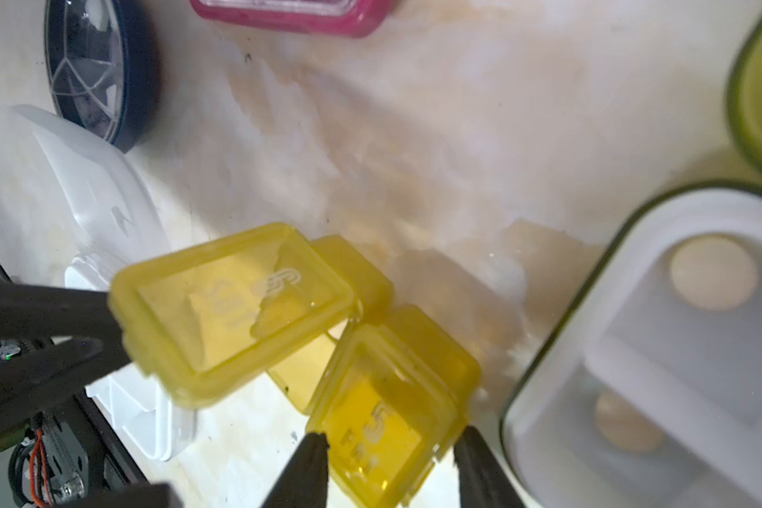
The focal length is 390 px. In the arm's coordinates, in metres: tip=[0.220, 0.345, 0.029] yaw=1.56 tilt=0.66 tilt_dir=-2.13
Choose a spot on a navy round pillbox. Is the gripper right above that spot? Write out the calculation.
Navy round pillbox: at (98, 56)
Where the gripper would land: (396, 459)
Gap right in the picture ≈ -0.139 m
Gap up in the picture ≈ 0.106 m
Picture right, in the arm's axes = (cos(yaw), sin(yaw)) = (cos(1.56), sin(1.56)) = (0.011, 1.000)
Picture up, in the arm's axes = (-sin(yaw), cos(yaw)) = (-1.000, 0.011)
Move = gap right × picture right + gap up × picture up = -0.139 × (0.011, 1.000) + 0.106 × (-1.000, 0.011) = (-0.108, -0.138) m
Target = tip + move = (0.220, 0.345) + (-0.108, -0.138) = (0.112, 0.207) m
Distance to move = √((-0.108)² + (-0.138)²) = 0.175 m
Lined up (within 0.02 m)? 0.175 ≥ 0.02, so no
